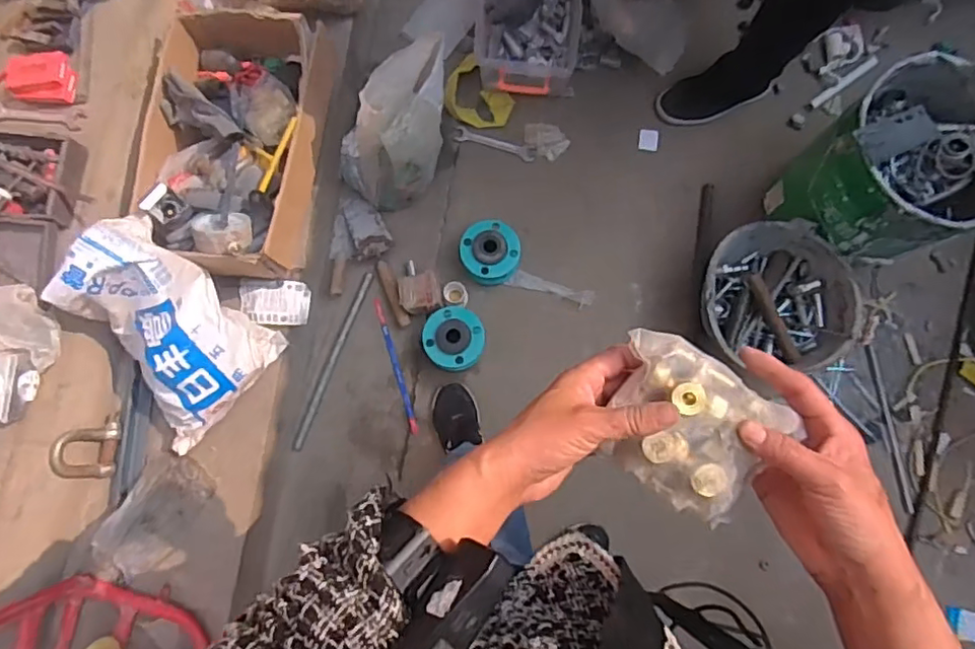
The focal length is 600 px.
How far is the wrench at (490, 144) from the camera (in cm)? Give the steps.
Edges: (452, 133), (535, 158)
True span across the view ≈ 19.8 cm
Apparent span = √((535 − 452)² + (158 − 133)²) = 87 px
Depth = focal length × true span / apparent span = 600 × 19.8 / 87 = 136.6 cm
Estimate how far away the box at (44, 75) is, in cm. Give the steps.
Edges: (3, 78), (77, 78)
True span across the view ≈ 13.1 cm
Apparent span = 77 − 3 = 74 px
Depth = focal length × true span / apparent span = 600 × 13.1 / 74 = 106.2 cm
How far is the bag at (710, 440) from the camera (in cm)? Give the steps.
Edges: (633, 330), (799, 439)
True span across the view ≈ 13.3 cm
Apparent span = √((799 − 633)² + (439 − 330)²) = 199 px
Depth = focal length × true span / apparent span = 600 × 13.3 / 199 = 40.1 cm
